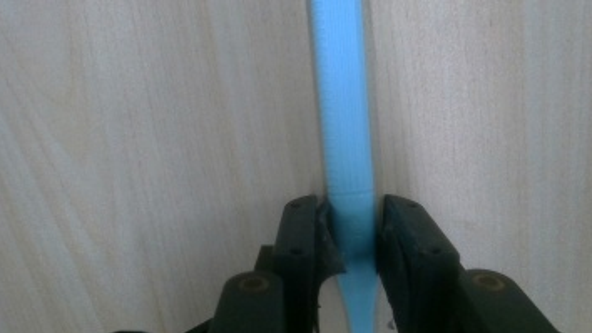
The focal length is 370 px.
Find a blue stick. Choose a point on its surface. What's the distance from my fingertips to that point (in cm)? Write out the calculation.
Where the fingertips would meet: at (345, 221), depth ≈ 11.2 cm
Blue stick: at (348, 126), depth ≈ 9.1 cm
Forward = object depth − fingertip depth = 9.1 − 11.2 = -2.1 cm
Right of the fingertips ≈ -0.1 cm
Down from the fingertips ≈ -2.5 cm
Straight-line distance = √(forward² + right² + down²) = √((-2.1)² + (-0.1)² + (-2.5)²) = 3.3 cm
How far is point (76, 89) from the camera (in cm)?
10.3
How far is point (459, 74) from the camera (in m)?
0.100
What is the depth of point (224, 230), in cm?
11.4
